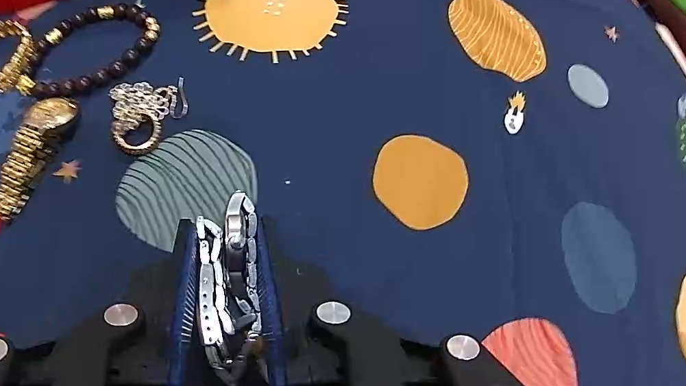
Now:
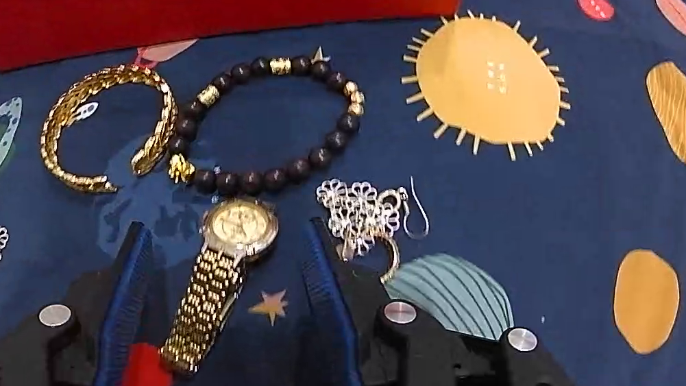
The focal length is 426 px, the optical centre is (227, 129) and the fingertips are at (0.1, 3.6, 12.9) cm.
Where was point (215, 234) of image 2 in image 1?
[30, 116]
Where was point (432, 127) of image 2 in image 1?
[210, 45]
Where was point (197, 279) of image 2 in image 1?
[15, 147]
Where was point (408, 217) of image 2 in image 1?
[174, 105]
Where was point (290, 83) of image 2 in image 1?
[113, 23]
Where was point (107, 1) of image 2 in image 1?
out of view
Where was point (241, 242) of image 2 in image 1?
[47, 121]
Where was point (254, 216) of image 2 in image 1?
[60, 105]
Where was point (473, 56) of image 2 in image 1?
out of view
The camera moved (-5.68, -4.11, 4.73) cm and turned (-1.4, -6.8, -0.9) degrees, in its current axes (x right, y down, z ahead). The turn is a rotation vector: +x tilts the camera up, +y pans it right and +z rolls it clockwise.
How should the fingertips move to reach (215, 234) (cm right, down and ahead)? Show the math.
Same point in image 1: (30, 116)
Lens distortion: large, but it mostly cancels out here
Without the rotation = (30, 116) rotated by (1.4, 6.8, 0.9) degrees = (89, 104)
Shift in y = 104 - 234 = -130 px
Pixels from centre = 104 - 129 = -25 px
Depth = (focal length * move down - pixels from centre * move ahead) / shift = (426 * (-4.11) - (-25) * 4.73) / (-130) = (-1750.86 - (-118.25)) / (-130) = -1632.61 / (-130) = 12.6 cm
Right of the camera = (x - centre x) * depth / focal length = (215 - 227) * 12.6 / 426 = -0.4 cm
Down from the camera = (y - centre y) * depth / focal length = (234 - 129) * 12.6 / 426 = 3.1 cm
Offset = (right, down, depth) - fingertips = (-0.4, 3.1, 12.6) - (0.1, 3.6, 12.9) = (-0.5, -0.5, -0.3) cm
If I closed now, would that point be between the fingertips? yes
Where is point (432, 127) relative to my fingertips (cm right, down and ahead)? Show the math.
Same point in image 1: (210, 45)
Lens distortion: too large to triangulate
Depth by eye: about 13.6 cm
Right of the camera: about 7.1 cm
Down from the camera: about -0.1 cm
Offset = (right, down, depth) - fingertips = (7.1, -0.1, 13.6) - (0.1, 3.6, 12.9) = (7.0, -3.7, 0.7) cm
If I closed now, would that point be between the fingertips? no
